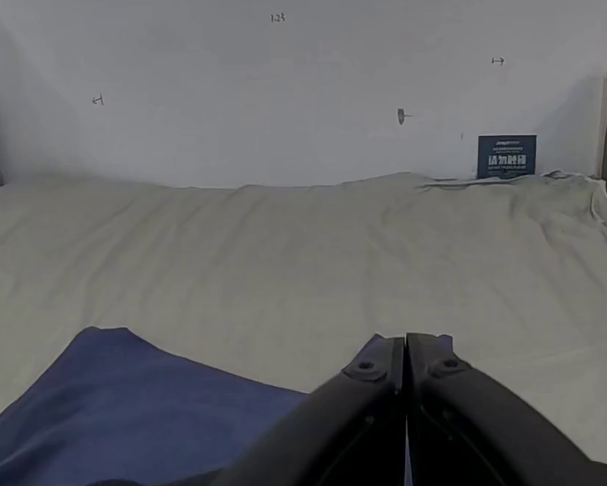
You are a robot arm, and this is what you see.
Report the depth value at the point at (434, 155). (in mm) 1125 mm
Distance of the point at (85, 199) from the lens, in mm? 1163 mm
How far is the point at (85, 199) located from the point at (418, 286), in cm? 99.0 cm
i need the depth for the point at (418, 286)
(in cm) 65.2 cm
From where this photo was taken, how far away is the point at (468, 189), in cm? 100.5 cm
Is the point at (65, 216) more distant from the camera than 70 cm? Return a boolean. True
